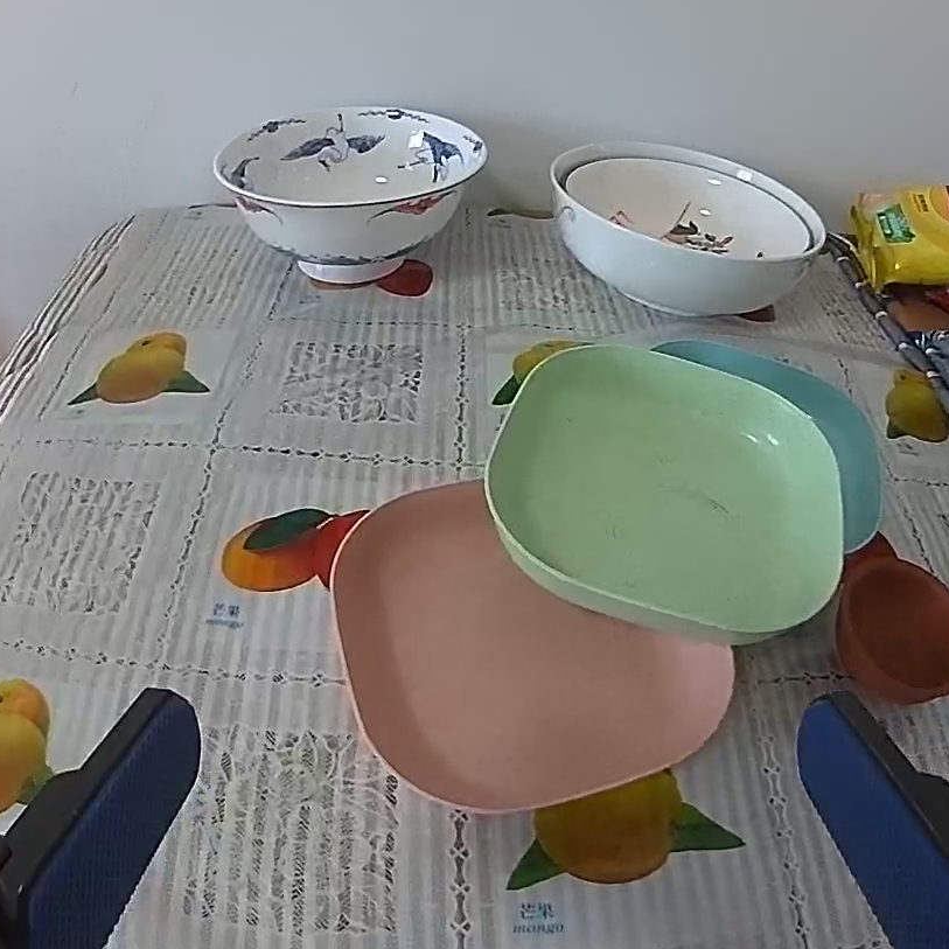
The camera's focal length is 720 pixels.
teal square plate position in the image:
[834, 411]
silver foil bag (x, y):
No silver foil bag in view.
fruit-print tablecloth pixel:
[302, 860]
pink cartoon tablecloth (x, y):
Pink cartoon tablecloth not visible.
